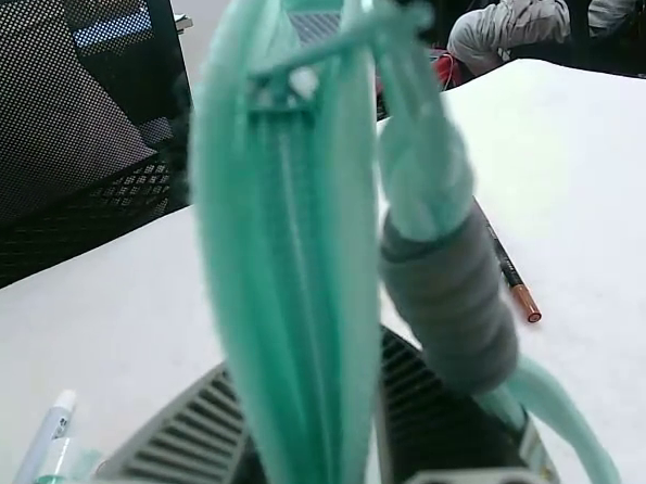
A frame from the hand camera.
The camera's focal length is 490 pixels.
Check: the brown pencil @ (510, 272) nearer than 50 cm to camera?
Yes

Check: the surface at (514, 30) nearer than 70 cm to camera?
No

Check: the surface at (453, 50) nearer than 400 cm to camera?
Yes

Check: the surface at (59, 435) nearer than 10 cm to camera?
No

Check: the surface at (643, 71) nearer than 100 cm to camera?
No

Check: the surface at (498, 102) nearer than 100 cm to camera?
Yes

